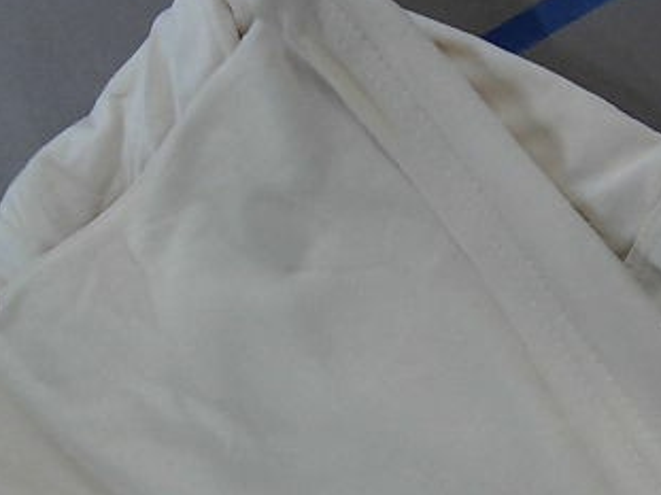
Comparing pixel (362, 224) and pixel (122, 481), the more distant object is pixel (122, 481).
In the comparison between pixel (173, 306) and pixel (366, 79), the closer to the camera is pixel (366, 79).
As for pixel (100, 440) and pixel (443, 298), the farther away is pixel (100, 440).
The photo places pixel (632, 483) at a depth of 26 cm.
